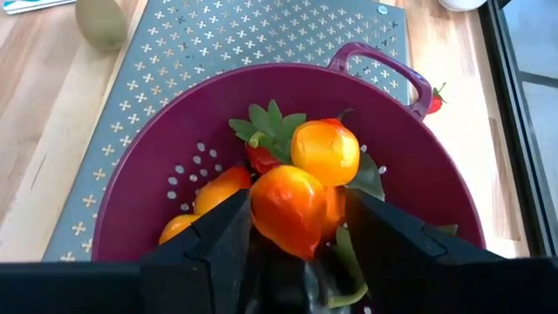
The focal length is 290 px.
What's the distance from my viewpoint to the orange-red fruit at (288, 209)?
Options: 0.16m | 0.37m | 0.24m | 0.10m
Answer: 0.10m
